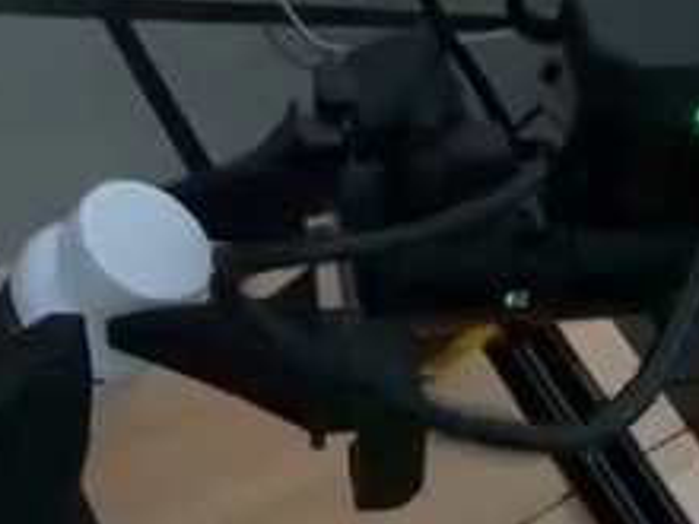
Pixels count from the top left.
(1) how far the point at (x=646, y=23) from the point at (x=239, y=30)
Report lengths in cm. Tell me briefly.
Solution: Going straight from the point at (x=646, y=23) to the point at (x=239, y=30) covers 217.8 centimeters.
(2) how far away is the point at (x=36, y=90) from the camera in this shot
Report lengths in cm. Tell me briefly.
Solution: The camera sees the point at (x=36, y=90) at a depth of 185.5 centimeters.
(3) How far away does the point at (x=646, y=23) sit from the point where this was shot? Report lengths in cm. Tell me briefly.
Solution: The point at (x=646, y=23) is at a depth of 29.8 centimeters.
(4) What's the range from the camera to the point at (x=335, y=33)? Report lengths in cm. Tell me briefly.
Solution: The point at (x=335, y=33) has a depth from the camera of 264.1 centimeters.
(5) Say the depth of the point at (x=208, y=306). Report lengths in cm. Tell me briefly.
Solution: The depth of the point at (x=208, y=306) is 33.5 centimeters.
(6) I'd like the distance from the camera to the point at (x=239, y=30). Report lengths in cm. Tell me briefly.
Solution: The distance from the camera to the point at (x=239, y=30) is 239.4 centimeters.
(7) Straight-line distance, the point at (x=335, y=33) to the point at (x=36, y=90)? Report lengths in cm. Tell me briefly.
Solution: The estimated distance from the point at (x=36, y=90) to the point at (x=335, y=33) is 99.1 centimeters.
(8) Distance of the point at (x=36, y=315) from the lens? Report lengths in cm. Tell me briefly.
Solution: From the lens, the point at (x=36, y=315) is about 34.1 centimeters away.
